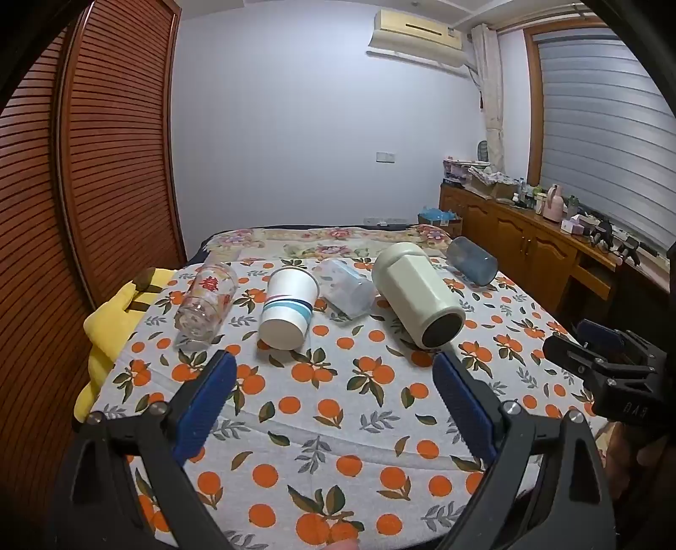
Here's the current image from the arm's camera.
Input: Give the depth of the point at [558, 279] relative to the camera. Round it. Write numbers in words.
Output: One hundred four centimetres.
Input: Between the point at [410, 275] and the point at [333, 375], which is further from where the shot was taken?
Output: The point at [410, 275].
Input: Find out if the point at [253, 65] is farther than 61 centimetres from the camera
Output: Yep.
